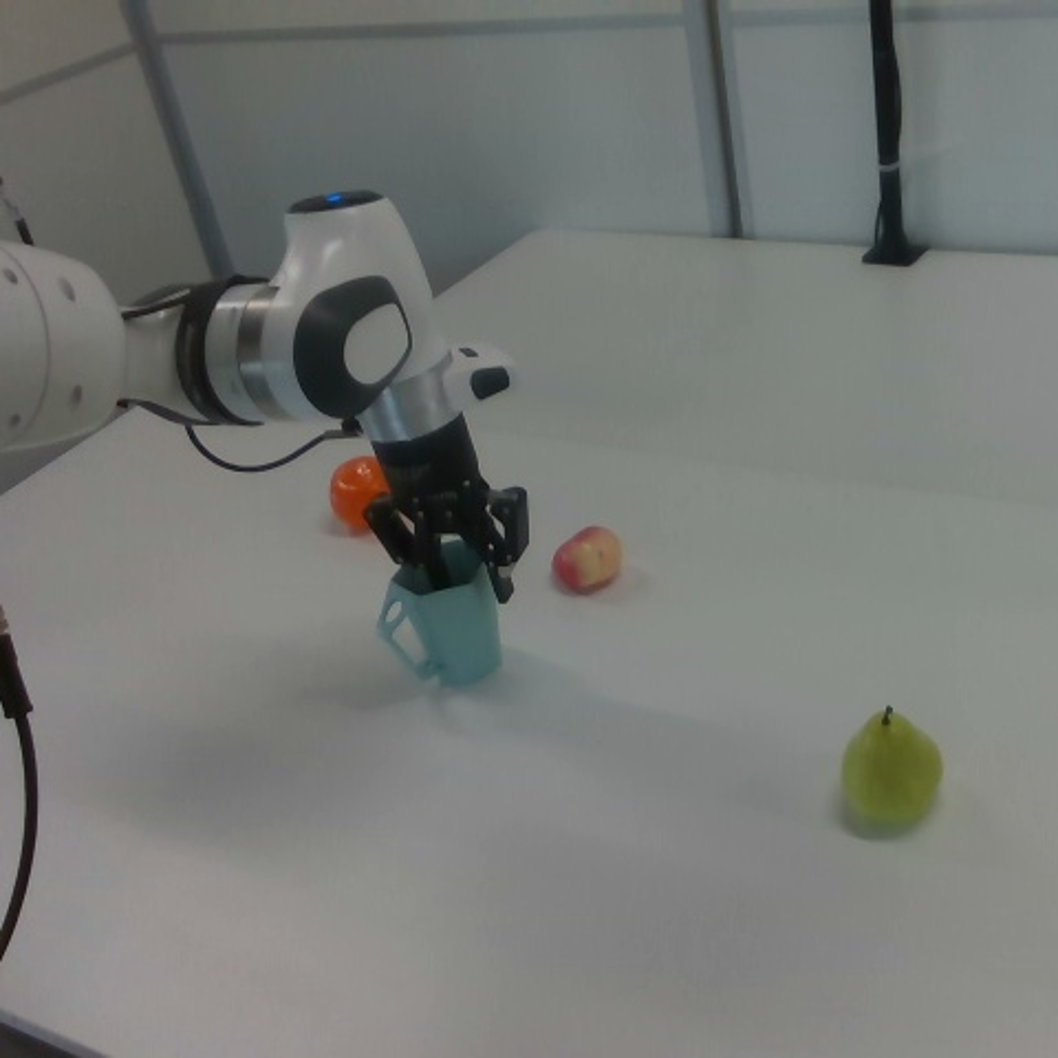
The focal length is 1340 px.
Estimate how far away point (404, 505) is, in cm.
108.9
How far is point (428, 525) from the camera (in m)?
1.09
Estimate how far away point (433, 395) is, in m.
1.00
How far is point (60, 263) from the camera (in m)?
0.70
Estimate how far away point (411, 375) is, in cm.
98.9
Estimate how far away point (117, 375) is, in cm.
71.4
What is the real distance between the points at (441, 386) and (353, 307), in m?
0.12
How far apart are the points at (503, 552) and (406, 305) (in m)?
0.23
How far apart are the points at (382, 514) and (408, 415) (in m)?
0.14
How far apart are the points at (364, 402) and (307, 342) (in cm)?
6.6
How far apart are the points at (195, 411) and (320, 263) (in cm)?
13.8
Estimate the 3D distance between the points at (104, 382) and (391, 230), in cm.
29.5
